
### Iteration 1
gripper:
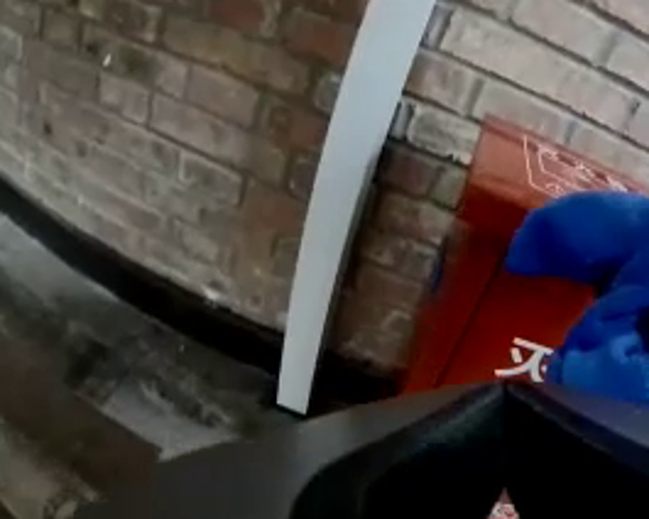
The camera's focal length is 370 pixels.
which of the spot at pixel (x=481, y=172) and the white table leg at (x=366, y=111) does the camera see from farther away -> the white table leg at (x=366, y=111)
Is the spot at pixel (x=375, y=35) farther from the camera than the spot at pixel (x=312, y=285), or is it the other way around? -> the spot at pixel (x=312, y=285)
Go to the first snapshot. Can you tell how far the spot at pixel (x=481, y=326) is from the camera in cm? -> approximately 24.5 centimetres

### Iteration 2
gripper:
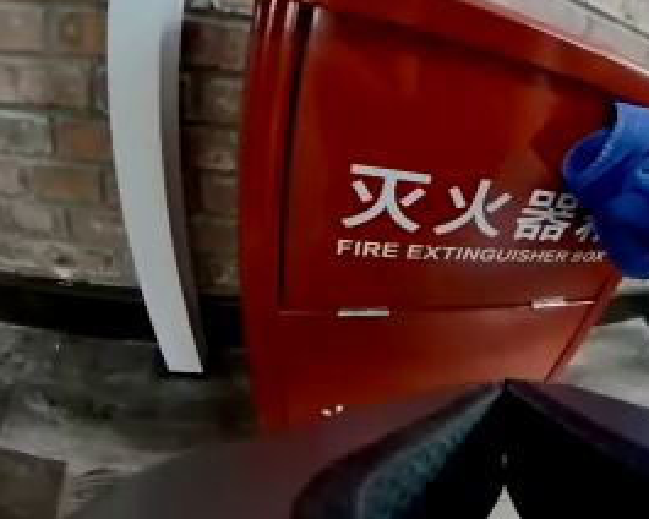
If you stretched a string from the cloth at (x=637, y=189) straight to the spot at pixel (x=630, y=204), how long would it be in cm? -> approximately 1.1 centimetres
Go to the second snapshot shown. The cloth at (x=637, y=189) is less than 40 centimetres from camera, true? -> yes
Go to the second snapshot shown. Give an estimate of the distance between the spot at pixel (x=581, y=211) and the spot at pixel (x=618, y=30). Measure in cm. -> approximately 32.8 centimetres
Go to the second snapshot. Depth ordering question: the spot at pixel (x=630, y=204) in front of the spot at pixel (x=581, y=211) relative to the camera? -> yes
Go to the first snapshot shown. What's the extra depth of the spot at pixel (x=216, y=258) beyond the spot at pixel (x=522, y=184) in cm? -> approximately 42.6 centimetres
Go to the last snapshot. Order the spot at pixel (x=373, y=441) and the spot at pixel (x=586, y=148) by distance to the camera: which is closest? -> the spot at pixel (x=373, y=441)
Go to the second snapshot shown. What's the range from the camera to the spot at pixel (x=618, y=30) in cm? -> approximately 30.8 centimetres
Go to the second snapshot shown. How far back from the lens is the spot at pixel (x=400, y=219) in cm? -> approximately 22.6 centimetres
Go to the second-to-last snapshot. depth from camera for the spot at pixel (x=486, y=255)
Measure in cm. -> approximately 21.8 centimetres
